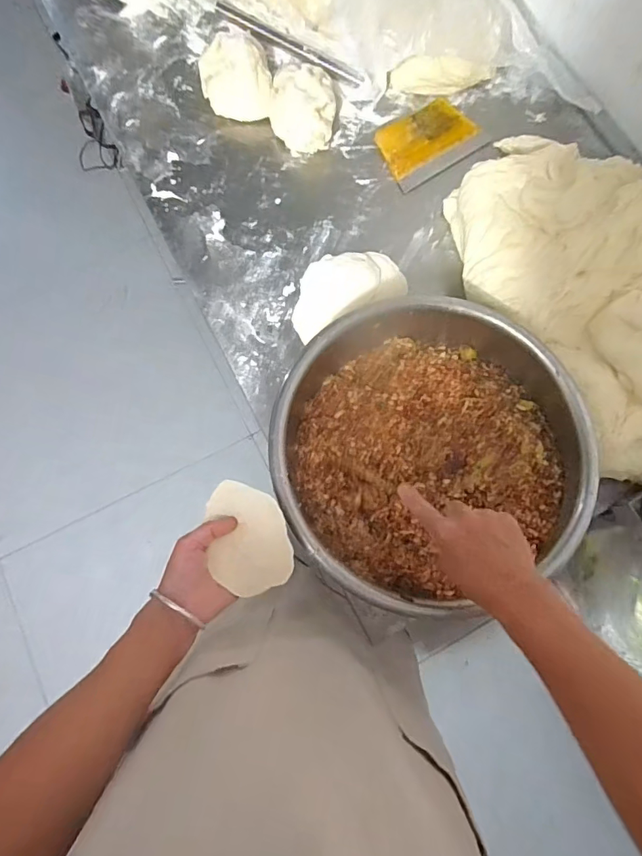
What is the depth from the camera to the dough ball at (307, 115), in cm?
81.8
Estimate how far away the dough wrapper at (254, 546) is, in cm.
51.0
